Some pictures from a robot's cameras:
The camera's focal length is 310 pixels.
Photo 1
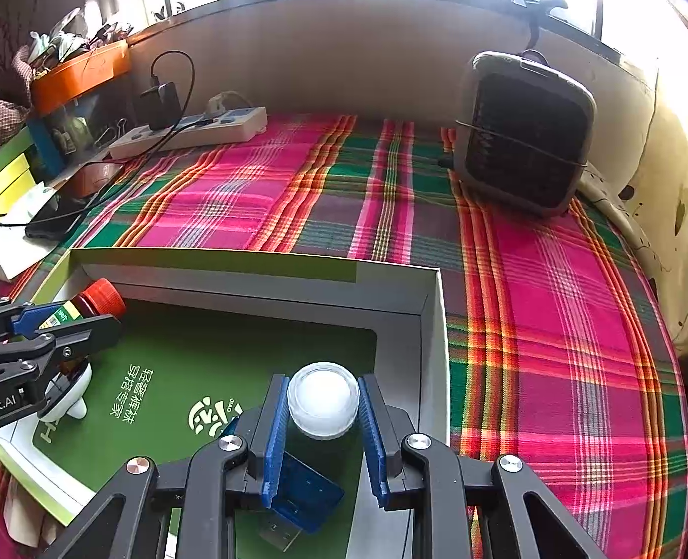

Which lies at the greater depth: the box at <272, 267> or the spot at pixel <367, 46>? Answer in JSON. {"result": "spot at pixel <367, 46>"}
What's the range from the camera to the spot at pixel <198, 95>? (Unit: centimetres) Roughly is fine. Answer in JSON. {"result_cm": 44}
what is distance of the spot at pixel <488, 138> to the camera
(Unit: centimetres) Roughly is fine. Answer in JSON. {"result_cm": 21}
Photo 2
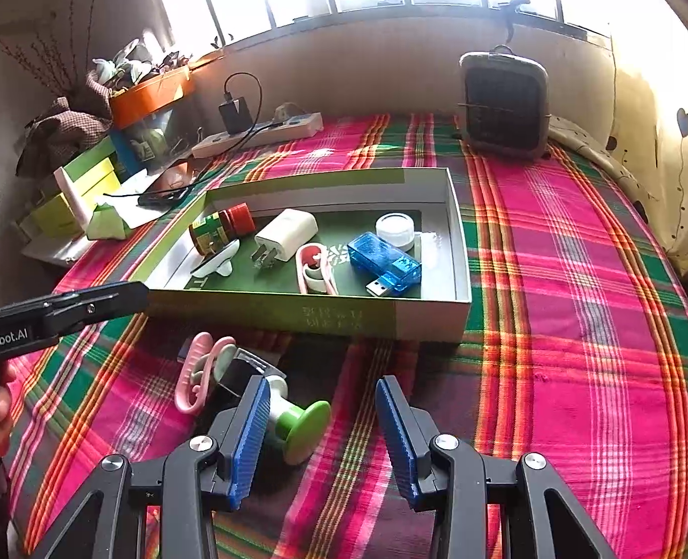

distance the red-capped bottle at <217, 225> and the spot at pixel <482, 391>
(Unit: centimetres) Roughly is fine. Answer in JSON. {"result_cm": 23}
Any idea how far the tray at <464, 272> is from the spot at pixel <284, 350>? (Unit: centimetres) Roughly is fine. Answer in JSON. {"result_cm": 11}
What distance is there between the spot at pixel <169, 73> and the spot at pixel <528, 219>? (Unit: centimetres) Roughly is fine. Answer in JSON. {"result_cm": 73}
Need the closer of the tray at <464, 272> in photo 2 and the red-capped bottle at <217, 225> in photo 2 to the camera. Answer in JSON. {"result": "tray"}
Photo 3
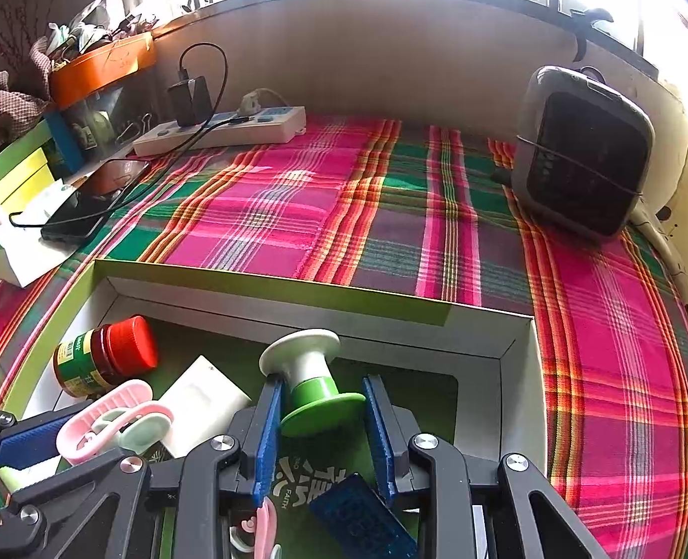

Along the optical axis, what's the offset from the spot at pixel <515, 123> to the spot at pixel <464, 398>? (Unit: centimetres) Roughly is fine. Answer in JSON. {"result_cm": -21}
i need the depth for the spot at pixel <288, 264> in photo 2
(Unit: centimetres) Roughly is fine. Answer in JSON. {"result_cm": 23}
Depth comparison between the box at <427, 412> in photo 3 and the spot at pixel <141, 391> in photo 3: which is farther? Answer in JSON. {"result": "box at <427, 412> in photo 3"}
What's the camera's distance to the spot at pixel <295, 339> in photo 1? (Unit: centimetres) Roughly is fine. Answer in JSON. {"result_cm": 15}
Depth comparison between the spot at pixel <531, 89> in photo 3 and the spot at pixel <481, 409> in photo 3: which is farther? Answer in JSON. {"result": "spot at pixel <531, 89> in photo 3"}
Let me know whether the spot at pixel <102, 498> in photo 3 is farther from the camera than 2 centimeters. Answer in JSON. {"result": true}
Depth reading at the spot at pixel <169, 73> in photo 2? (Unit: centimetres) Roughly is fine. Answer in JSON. {"result_cm": 49}
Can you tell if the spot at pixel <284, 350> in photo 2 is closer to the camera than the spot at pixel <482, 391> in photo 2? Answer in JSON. {"result": false}
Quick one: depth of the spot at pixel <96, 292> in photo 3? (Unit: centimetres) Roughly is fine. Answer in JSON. {"result_cm": 15}
